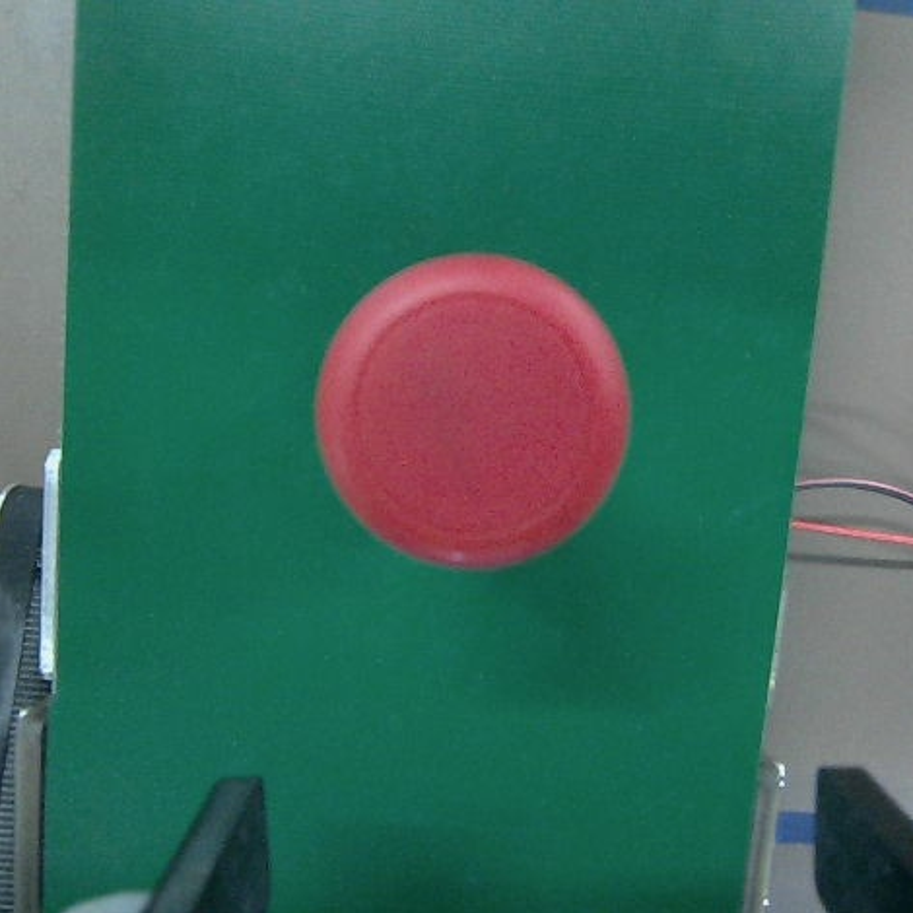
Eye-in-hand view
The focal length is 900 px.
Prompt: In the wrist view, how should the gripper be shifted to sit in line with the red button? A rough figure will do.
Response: left 0.01 metres and up 0.07 metres

